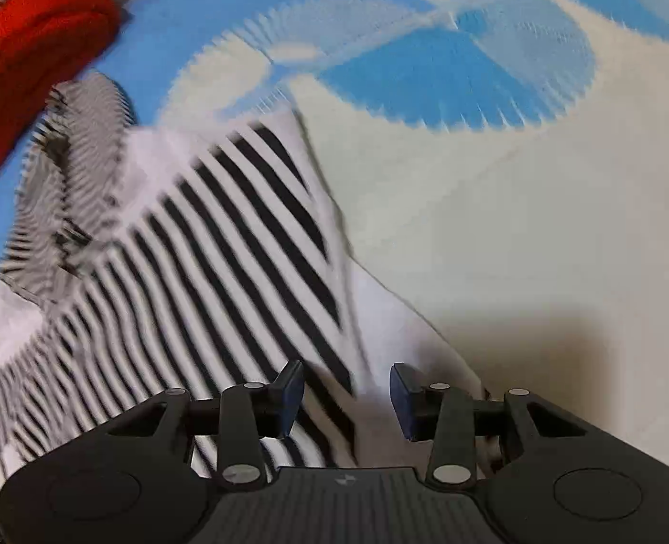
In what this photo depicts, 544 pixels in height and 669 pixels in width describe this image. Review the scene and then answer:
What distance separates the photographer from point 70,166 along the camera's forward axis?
12.54 inches

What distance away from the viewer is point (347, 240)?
20.3 cm

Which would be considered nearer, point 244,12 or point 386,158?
point 386,158

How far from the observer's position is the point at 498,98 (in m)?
0.211

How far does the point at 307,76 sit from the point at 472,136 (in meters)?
0.146

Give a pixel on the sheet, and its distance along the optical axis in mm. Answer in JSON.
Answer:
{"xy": [542, 229], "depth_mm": 174}

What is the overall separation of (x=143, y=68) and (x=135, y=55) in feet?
0.244

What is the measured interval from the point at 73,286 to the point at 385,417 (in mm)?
277

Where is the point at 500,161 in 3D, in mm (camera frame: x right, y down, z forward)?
(100, -69, 195)

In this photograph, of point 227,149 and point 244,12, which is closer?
point 227,149

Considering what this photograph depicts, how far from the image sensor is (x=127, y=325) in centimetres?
22.0

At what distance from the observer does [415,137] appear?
0.711ft

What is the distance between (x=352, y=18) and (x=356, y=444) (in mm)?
353

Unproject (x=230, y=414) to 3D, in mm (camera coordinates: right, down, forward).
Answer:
(-26, 34, 79)

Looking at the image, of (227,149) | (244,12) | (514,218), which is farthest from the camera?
(244,12)

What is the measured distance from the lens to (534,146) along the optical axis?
192 mm

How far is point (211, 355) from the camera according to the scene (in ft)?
0.630

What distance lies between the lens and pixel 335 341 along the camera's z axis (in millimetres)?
173
